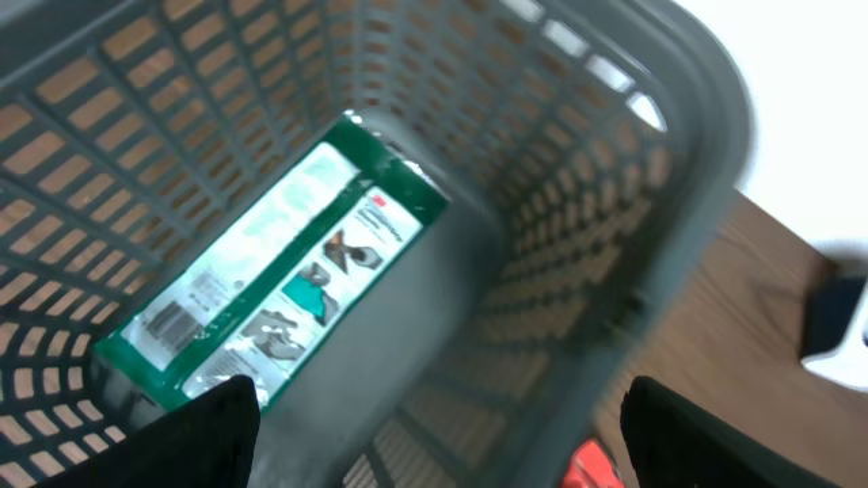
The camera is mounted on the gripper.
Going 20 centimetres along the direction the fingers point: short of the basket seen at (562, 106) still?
Yes.
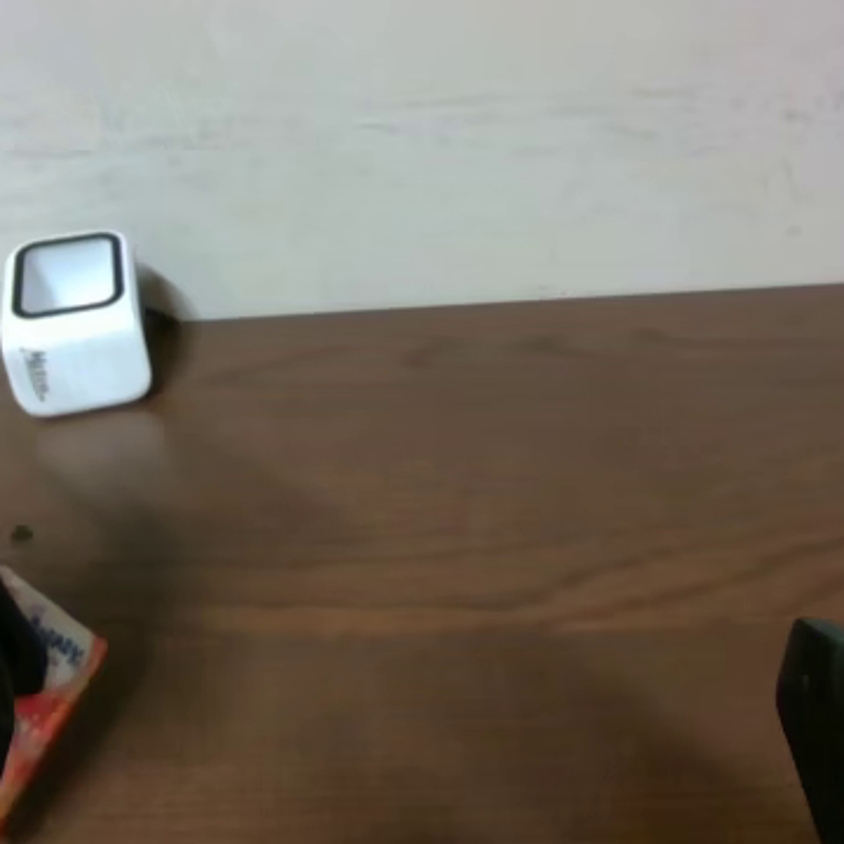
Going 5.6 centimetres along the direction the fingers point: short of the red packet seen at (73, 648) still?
Yes.
